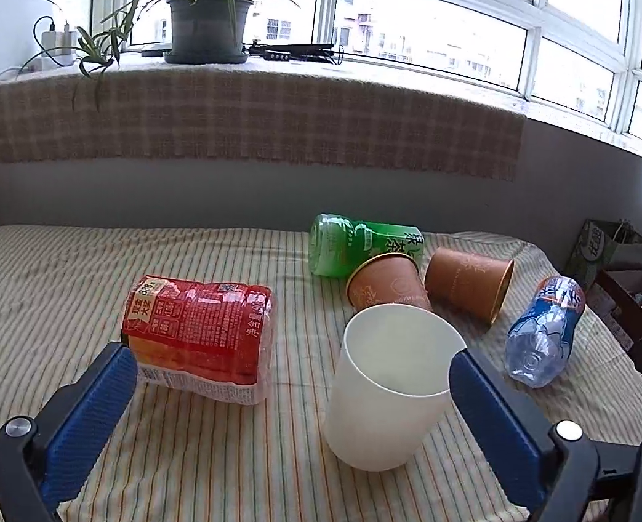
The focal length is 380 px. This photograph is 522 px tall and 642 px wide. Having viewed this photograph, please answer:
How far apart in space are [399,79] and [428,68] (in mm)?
780

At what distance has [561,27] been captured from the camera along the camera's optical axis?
113.0 centimetres

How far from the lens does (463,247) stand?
0.489 m

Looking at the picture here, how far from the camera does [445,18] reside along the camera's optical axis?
1.120 meters

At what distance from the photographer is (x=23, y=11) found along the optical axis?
1.338 feet

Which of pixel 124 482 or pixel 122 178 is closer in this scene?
pixel 124 482

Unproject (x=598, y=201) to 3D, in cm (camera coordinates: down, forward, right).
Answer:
(-12.5, 69.5, 64.4)

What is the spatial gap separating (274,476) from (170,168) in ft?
1.429

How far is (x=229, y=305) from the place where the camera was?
0.734 ft

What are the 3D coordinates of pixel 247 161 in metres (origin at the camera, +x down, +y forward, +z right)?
(-0.141, 0.519, -0.103)

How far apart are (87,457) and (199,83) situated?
487 millimetres

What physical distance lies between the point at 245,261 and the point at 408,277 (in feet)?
0.593

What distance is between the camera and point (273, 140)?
50.9cm

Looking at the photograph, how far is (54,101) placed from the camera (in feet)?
1.330

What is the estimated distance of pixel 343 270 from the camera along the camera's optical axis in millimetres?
381

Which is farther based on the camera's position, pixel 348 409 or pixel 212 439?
pixel 212 439

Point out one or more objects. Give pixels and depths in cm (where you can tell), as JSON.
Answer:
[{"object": "white cup", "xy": [387, 388]}, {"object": "green tea bottle", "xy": [359, 243], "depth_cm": 37.4}, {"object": "red-labelled bottle", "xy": [198, 338], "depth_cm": 21.3}, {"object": "blue bottle", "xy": [544, 338], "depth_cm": 26.7}, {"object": "striped tablecloth", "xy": [189, 486], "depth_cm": 19.2}]

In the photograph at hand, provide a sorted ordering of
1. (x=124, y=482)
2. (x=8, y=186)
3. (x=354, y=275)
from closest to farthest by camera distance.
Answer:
(x=124, y=482) < (x=354, y=275) < (x=8, y=186)
